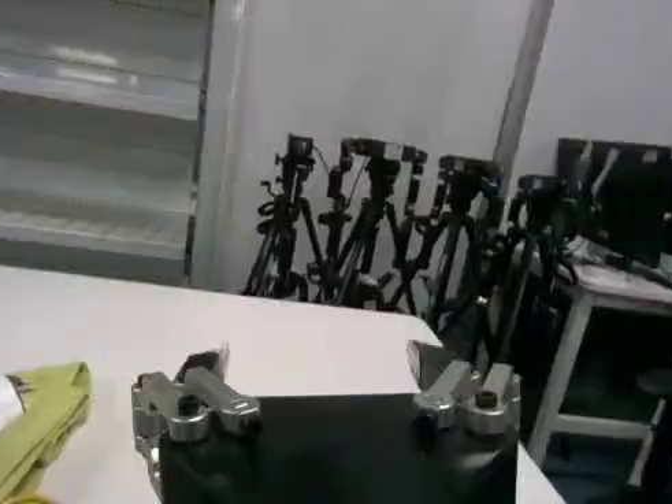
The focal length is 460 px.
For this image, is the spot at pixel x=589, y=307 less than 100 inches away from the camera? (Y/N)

Y

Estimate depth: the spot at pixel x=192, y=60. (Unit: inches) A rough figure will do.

58 inches

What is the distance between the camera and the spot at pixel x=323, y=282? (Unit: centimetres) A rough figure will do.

139 centimetres

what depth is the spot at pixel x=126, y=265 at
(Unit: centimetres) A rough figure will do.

151 centimetres

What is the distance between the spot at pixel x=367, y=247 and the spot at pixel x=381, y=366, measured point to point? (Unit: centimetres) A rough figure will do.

84 centimetres

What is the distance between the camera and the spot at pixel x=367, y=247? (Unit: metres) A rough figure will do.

1.43 metres

